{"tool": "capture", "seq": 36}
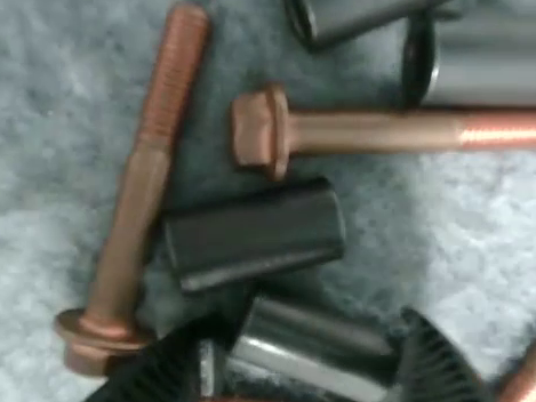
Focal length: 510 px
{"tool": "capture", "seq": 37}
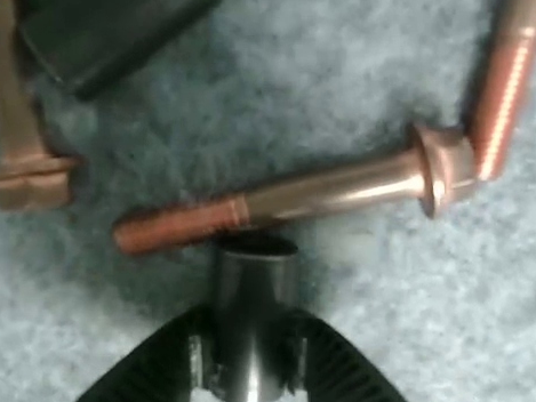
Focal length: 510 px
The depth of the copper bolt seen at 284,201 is 12 centimeters.
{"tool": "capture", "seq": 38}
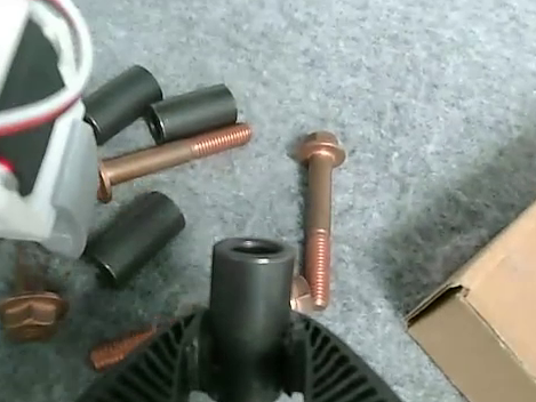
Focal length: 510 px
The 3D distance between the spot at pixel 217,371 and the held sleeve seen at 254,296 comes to 2 centimeters.
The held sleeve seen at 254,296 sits 11 centimeters from the camera.
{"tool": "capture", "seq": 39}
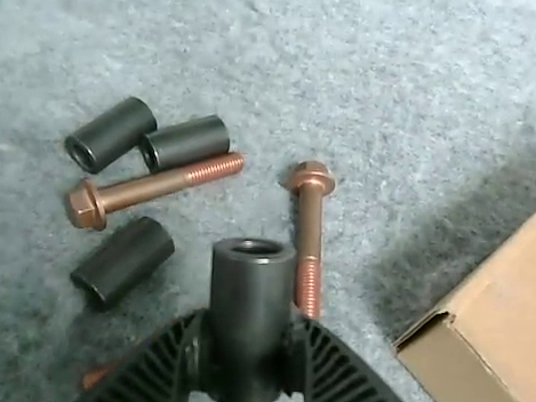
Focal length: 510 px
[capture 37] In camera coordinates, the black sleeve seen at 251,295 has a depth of 11 centimeters.
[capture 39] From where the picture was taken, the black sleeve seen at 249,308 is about 12 centimeters away.
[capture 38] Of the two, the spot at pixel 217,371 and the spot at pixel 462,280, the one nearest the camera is the spot at pixel 217,371.
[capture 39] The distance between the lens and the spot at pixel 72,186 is 20 centimeters.
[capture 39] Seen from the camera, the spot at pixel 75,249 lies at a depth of 19 centimeters.
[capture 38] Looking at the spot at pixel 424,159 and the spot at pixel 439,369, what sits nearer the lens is the spot at pixel 439,369.
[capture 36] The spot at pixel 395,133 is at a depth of 10 centimeters.
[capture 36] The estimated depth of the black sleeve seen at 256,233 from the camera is 10 centimeters.
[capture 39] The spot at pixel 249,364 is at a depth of 12 centimeters.
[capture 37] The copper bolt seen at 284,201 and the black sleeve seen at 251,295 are 2 centimeters apart.
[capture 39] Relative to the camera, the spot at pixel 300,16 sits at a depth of 30 centimeters.
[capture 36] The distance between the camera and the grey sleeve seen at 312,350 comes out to 10 centimeters.
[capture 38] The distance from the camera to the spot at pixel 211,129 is 21 centimeters.
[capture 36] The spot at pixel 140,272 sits 10 centimeters from the camera.
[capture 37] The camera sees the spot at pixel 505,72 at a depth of 11 centimeters.
